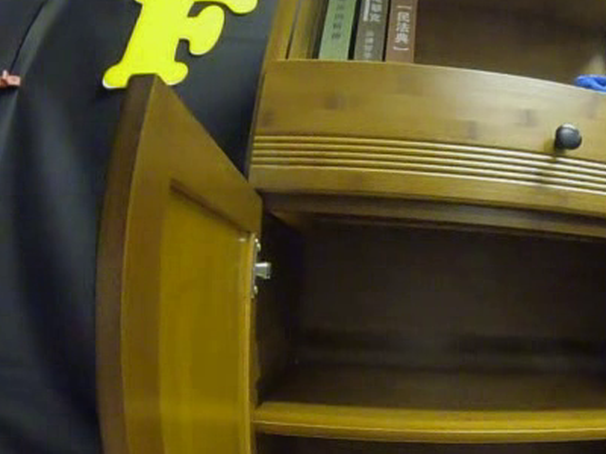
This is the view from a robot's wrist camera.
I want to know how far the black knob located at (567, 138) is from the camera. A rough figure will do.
36 centimeters
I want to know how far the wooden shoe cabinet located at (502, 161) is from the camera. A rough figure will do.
38 centimeters
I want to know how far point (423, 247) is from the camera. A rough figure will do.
69 centimeters
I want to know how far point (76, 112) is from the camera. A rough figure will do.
85 centimeters
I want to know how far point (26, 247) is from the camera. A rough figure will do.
79 centimeters
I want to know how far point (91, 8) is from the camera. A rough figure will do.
89 centimeters
